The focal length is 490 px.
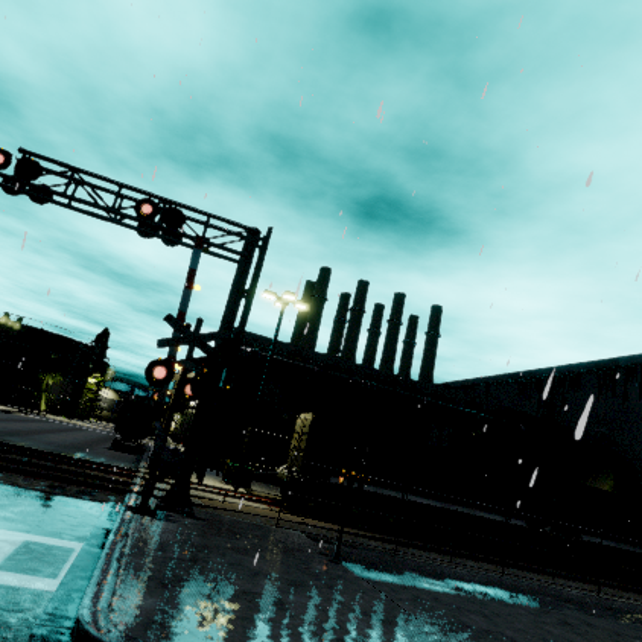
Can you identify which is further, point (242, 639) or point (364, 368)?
point (364, 368)

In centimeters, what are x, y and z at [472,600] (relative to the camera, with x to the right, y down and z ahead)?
(340, 634, 1117)

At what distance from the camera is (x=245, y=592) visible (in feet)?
25.0

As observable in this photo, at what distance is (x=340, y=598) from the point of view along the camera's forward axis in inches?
339

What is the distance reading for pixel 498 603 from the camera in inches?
454

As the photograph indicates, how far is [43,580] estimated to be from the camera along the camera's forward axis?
684 centimetres

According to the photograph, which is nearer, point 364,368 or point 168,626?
point 168,626

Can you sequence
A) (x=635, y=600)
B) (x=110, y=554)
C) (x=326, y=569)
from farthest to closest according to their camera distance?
(x=635, y=600), (x=326, y=569), (x=110, y=554)

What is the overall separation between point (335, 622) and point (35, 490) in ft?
32.5

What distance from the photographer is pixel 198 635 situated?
5.58 metres

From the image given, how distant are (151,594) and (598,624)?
1101cm

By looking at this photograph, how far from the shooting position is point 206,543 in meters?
10.4

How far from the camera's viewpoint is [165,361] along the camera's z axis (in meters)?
12.8

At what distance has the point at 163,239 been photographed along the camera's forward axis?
1557cm

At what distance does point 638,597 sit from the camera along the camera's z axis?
1940 centimetres

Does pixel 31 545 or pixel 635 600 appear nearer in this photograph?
pixel 31 545

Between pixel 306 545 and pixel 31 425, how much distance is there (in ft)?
121

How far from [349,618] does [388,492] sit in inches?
583

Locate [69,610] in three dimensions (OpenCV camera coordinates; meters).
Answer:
(-3.05, 3.52, 5.87)

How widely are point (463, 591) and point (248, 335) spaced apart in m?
27.4

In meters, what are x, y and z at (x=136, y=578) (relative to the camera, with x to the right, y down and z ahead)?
(-2.67, 3.73, 7.01)

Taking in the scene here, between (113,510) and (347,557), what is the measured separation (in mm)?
6585

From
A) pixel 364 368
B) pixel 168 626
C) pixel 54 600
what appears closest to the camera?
pixel 168 626
